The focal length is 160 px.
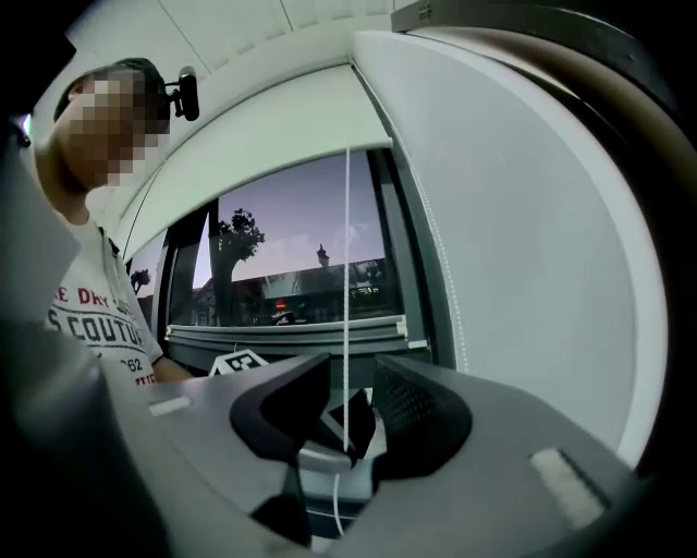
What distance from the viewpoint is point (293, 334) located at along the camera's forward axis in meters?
0.32

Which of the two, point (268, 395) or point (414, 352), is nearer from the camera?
point (268, 395)

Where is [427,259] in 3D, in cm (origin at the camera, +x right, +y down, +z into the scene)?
(13.2, -2.8, 26.8)

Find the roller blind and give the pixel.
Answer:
(261, 131)

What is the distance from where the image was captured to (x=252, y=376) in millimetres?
64

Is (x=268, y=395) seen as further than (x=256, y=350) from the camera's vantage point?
No

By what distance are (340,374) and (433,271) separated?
252 mm

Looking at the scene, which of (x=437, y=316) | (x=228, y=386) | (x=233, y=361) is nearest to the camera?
(x=228, y=386)

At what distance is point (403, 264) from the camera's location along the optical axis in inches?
11.80

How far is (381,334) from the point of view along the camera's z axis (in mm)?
287

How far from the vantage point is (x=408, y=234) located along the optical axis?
1.031ft

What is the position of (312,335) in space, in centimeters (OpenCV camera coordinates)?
(-7.6, 11.6, 30.7)

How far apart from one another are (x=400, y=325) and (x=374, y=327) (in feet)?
0.16

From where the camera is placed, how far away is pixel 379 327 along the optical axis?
29.4cm

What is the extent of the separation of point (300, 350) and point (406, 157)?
1.580ft

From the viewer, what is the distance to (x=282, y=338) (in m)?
0.32

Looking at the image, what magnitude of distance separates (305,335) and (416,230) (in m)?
0.29

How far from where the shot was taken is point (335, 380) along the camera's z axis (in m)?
0.28

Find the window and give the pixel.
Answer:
(293, 261)
